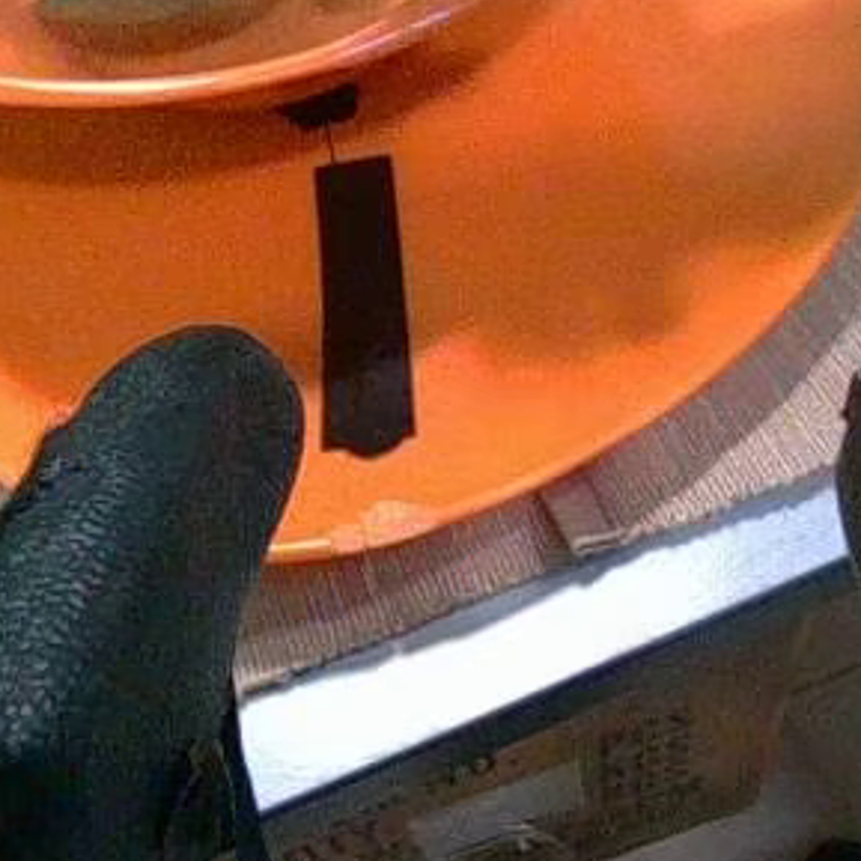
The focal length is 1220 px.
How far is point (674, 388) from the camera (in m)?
0.21
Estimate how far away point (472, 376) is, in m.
0.22
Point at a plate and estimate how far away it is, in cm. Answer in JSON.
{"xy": [659, 168], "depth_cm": 25.0}
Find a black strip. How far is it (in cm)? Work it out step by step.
Position in the image: (364, 296)
Opposite edges: (324, 308), (408, 305)
Span in pixels = sqrt((408 - 324)^2 + (308 - 305)^2) = 84 px
True span: about 1.6 cm
Depth = focal length * true span / span in pixels = 1220 * 1.6 / 84 = 23.2 cm
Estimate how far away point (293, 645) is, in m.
0.20
